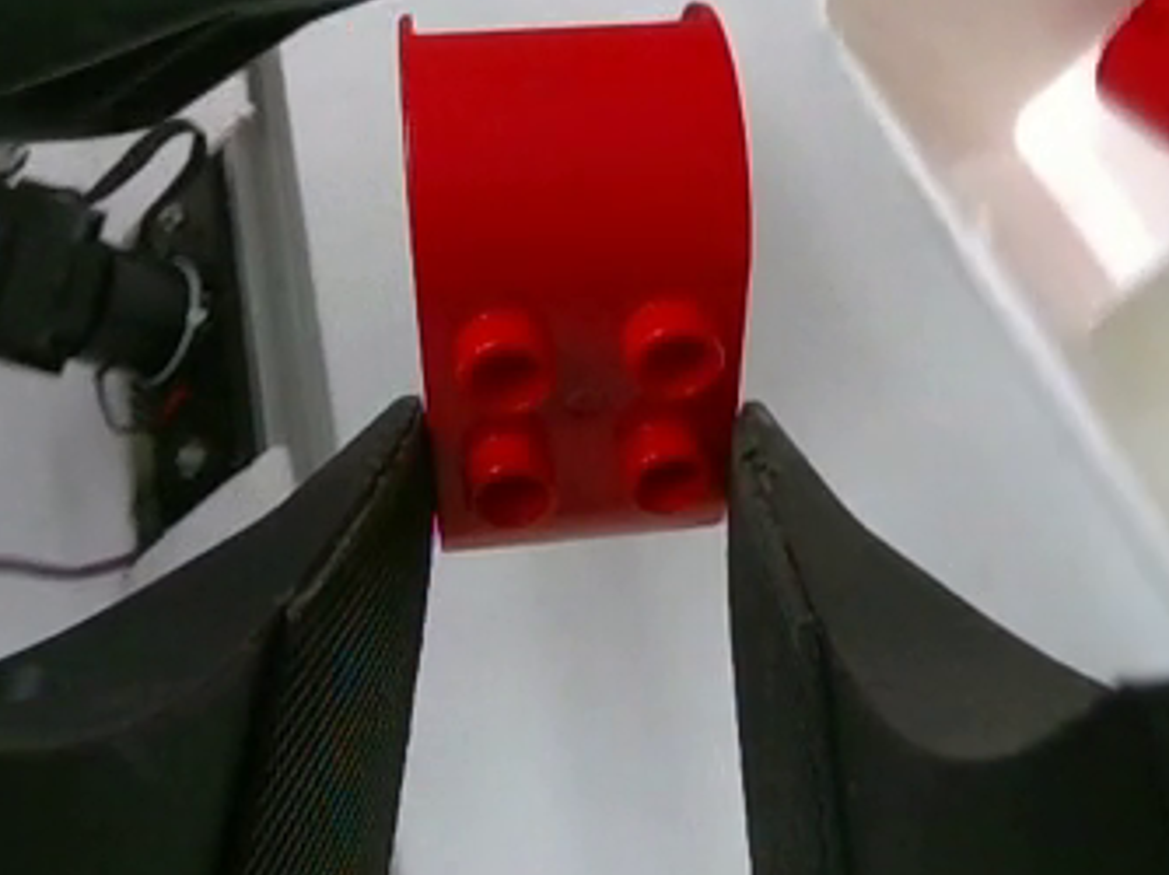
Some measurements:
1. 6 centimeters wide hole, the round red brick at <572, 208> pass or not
Yes
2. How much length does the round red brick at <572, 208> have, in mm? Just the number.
52
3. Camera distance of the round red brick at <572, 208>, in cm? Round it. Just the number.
13
